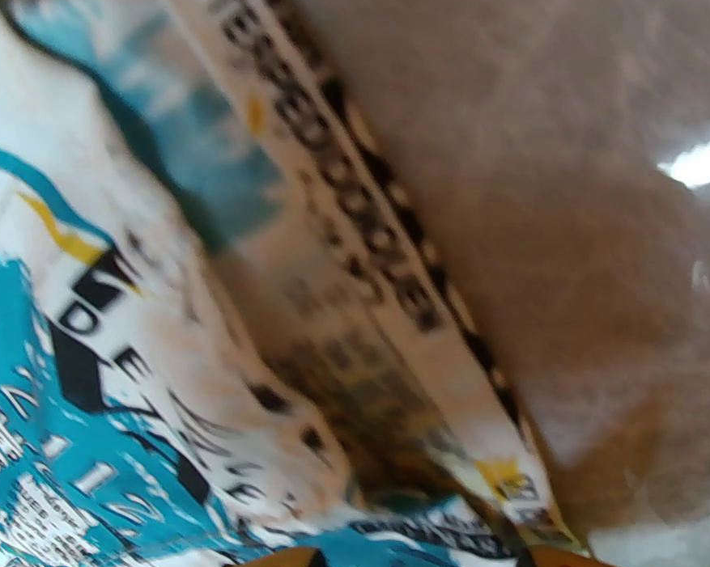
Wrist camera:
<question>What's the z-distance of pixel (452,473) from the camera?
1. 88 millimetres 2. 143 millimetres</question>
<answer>1.</answer>
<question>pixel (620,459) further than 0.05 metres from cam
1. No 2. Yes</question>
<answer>2.</answer>
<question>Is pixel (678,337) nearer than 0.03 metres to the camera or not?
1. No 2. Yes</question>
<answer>1.</answer>
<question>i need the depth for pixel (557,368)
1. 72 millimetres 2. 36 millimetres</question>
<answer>1.</answer>
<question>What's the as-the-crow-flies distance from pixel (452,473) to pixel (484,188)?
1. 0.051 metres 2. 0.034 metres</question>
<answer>1.</answer>
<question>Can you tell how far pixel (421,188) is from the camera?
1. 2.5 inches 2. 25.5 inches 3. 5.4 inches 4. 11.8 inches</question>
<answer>1.</answer>
